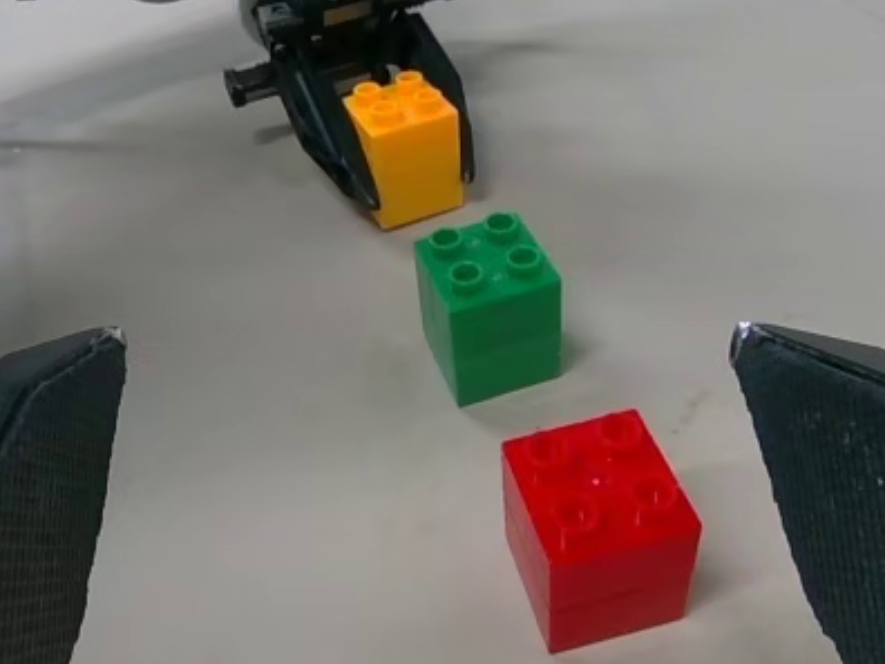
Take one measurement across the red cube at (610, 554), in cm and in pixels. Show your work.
Physical size: about 4.5 cm
Edges: (574, 424), (631, 631)
Apparent size = sqrt((631 - 574)^2 + (631 - 424)^2) = 215 px
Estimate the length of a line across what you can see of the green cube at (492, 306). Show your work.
Physical size: about 4.6 cm
Edges: (468, 226), (518, 388)
Apparent size = sqrt((518 - 468)^2 + (388 - 226)^2) = 170 px
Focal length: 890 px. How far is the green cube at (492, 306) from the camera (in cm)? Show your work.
Distance from the camera = focal length * physical size / apparent size = 890 * 4.6 / 170 = 24.1 cm
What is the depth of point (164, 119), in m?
0.385
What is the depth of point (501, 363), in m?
0.233
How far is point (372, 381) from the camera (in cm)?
25.1
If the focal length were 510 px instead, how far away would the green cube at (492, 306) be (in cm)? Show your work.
Distance from the camera = focal length * physical size / apparent size = 510 * 4.6 / 170 = 13.8 cm
